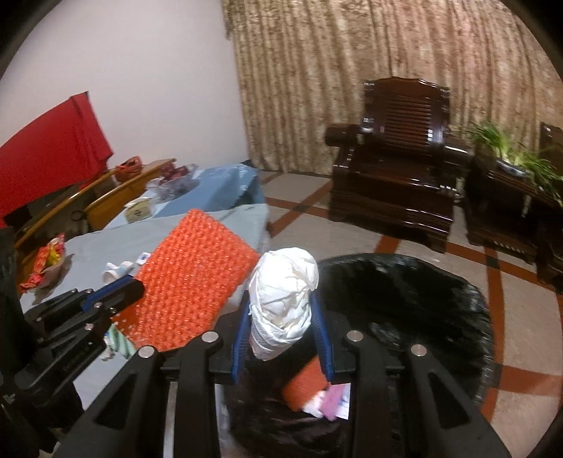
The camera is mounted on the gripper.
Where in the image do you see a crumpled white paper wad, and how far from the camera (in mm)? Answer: [285, 292], 116 mm
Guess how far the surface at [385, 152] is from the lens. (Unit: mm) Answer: 1441
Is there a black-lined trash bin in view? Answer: Yes
